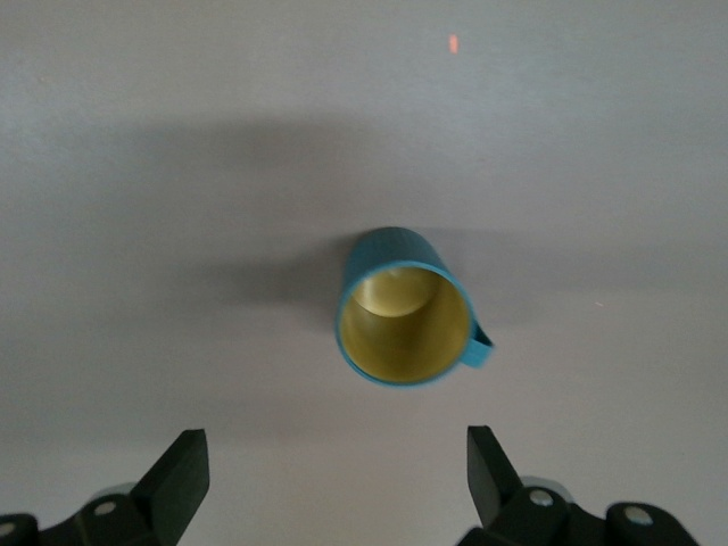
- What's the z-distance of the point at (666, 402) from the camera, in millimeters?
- around 396 mm
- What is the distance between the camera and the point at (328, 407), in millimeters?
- around 394 mm
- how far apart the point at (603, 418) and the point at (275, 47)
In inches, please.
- around 16.2 in
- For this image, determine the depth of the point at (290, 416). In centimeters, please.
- around 39.7 cm
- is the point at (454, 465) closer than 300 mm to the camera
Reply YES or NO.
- NO
